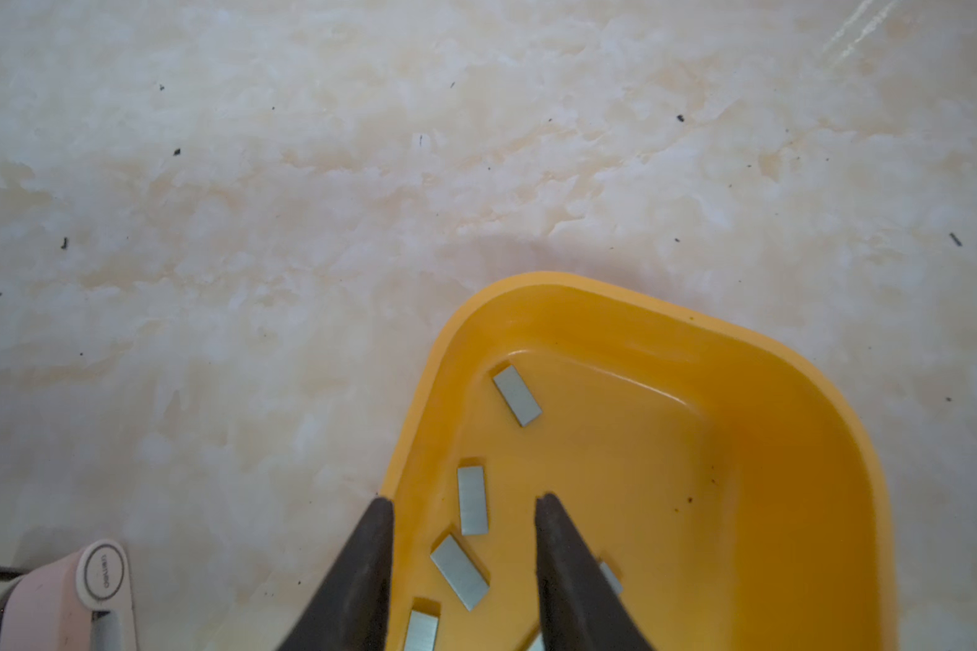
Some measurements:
In which direction and by how much should the end effector translate sideways to align with the yellow tray at column 699, row 447?
1. left 11.8 cm
2. right 11.8 cm
2.
Question for the scene: gripper goes 20 cm ahead in its facing direction — is the yellow tray at column 699, row 447 still beyond it?
1. No
2. Yes
1.
